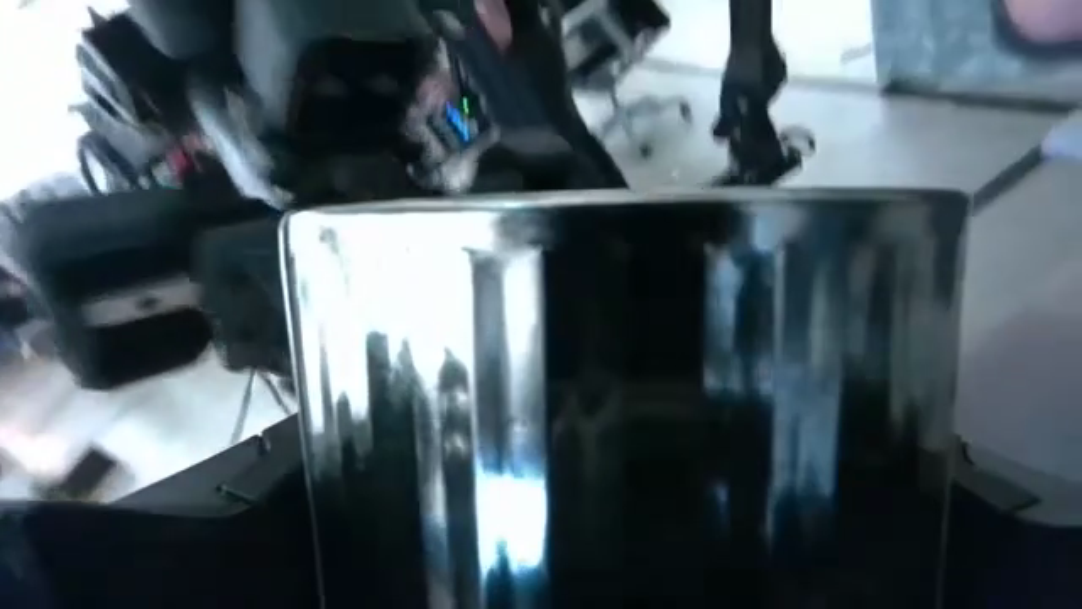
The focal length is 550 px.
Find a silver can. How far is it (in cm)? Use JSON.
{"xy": [626, 389], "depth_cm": 5.7}
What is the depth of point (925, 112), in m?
1.998
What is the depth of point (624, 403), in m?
0.057
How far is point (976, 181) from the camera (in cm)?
163.1
